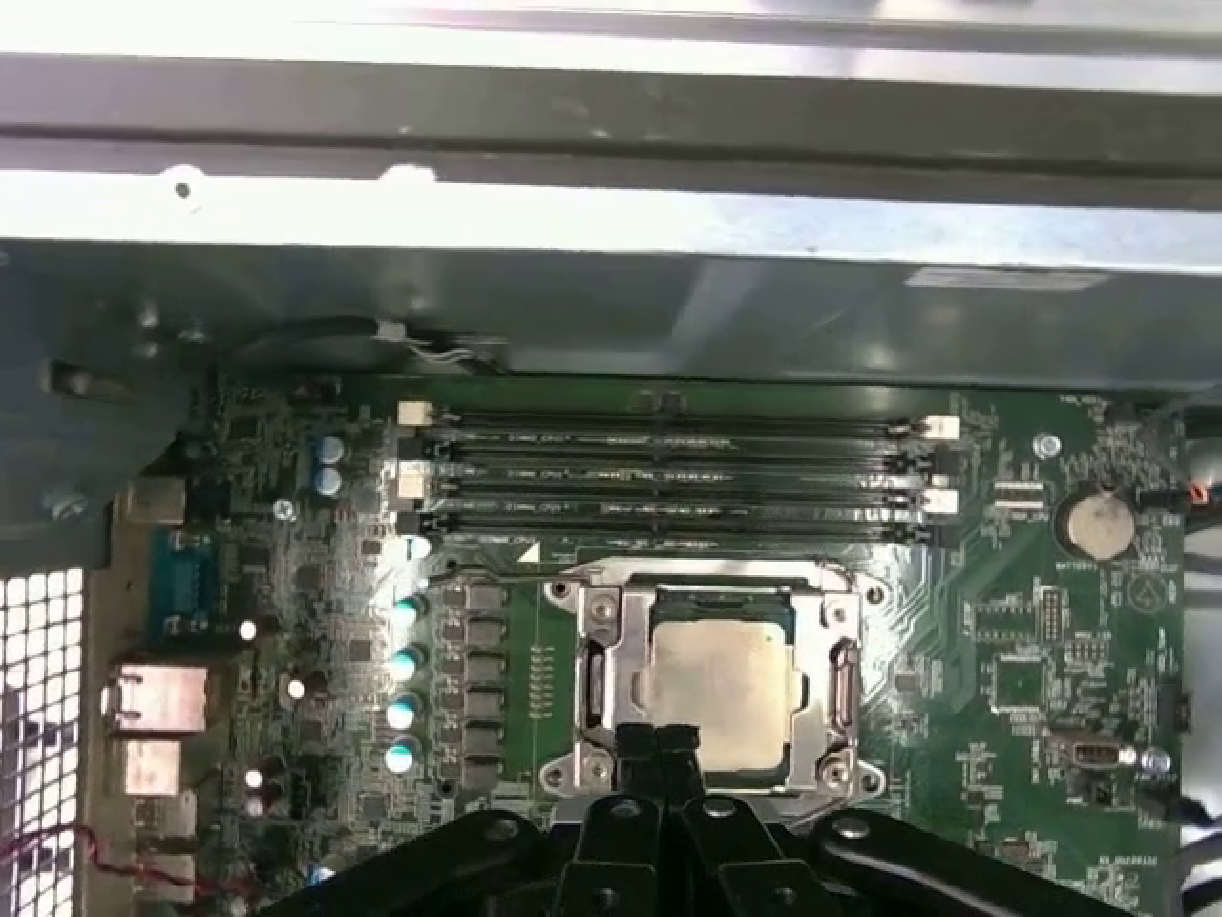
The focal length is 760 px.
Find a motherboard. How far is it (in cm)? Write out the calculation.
Location: (905, 597)
Edge pixels: (149, 633), (1180, 649)
Size in the image = sqrt((1180 - 149)**2 + (649 - 633)**2) = 1031 px
Real size ~ 30.4 cm
Distance from the camera = focal length * real size / size in the image = 760 * 30.4 / 1031 = 22.4 cm
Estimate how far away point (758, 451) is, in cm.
22.5
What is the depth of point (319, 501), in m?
0.22
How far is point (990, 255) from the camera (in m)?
0.08
